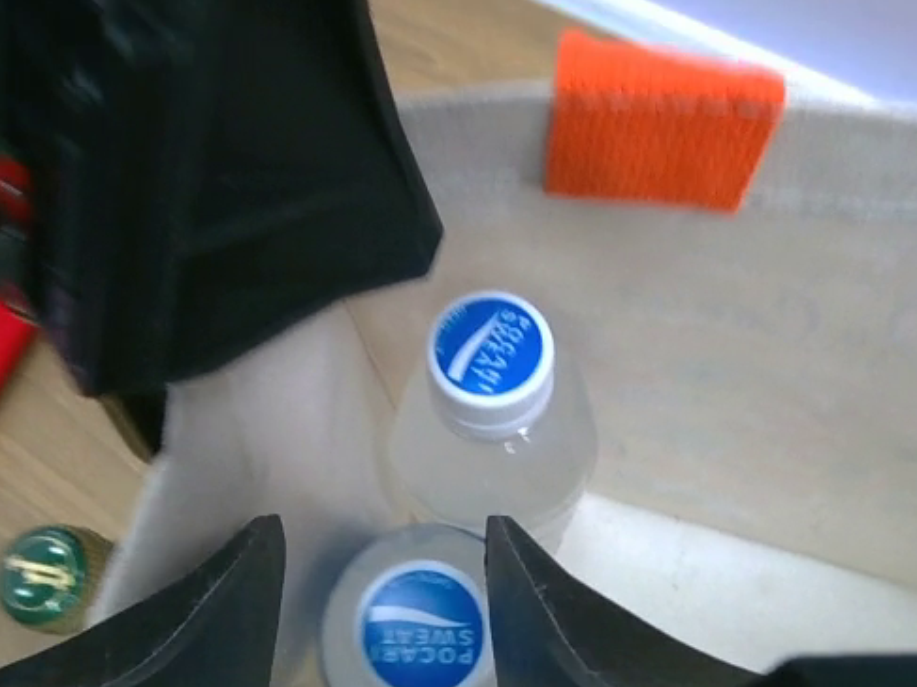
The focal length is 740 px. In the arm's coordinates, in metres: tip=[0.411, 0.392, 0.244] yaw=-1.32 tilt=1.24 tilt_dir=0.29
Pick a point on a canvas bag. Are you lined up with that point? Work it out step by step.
Canvas bag: at (859, 300)
Spot straight below the gripper: (451, 640)
Gap right in the picture ≈ 0.113 m
Gap up in the picture ≈ 0.058 m
Picture right, in the arm's axes = (cos(yaw), sin(yaw)) = (cos(-1.32), sin(-1.32)) = (0.248, -0.969)
Picture up, in the arm's axes = (-sin(yaw), cos(yaw)) = (0.969, 0.248)
Move = gap right * picture right + gap up * picture up = 0.113 * (0.248, -0.969) + 0.058 * (0.969, 0.248) = (0.084, -0.095) m
Goal = tip + move = (0.411, 0.392) + (0.084, -0.095) = (0.495, 0.297) m
Distance to move = sqrt(0.084^2 + (-0.095)^2) = 0.127 m
Lined up (within 0.02 m)? 0.127 >= 0.02, so no
